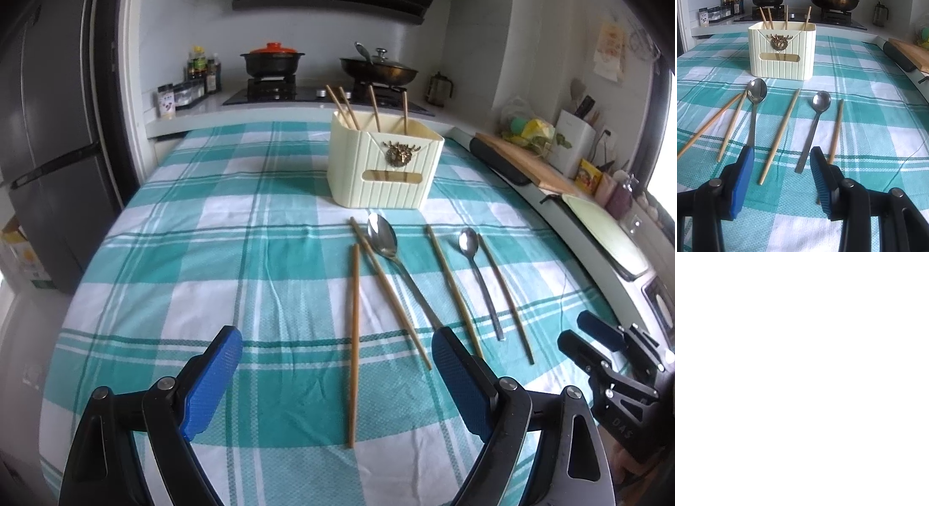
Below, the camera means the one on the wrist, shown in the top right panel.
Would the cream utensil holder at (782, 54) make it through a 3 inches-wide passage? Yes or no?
no
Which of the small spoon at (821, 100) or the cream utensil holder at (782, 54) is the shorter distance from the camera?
the small spoon
